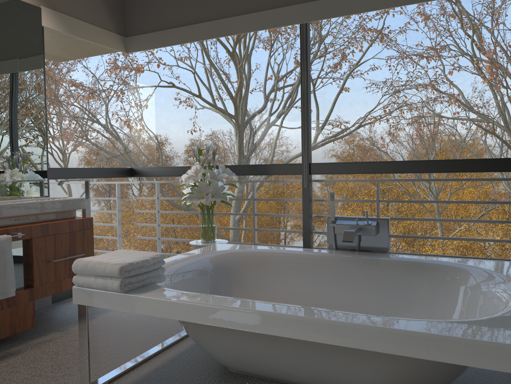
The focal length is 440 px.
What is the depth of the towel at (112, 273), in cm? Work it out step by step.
Edge pixels: (72, 270), (164, 270)
Real size: about 44.2 cm
Size in the image = 164 - 72 = 92 px
Depth = focal length * real size / size in the image = 440 * 44.2 / 92 = 211.4 cm
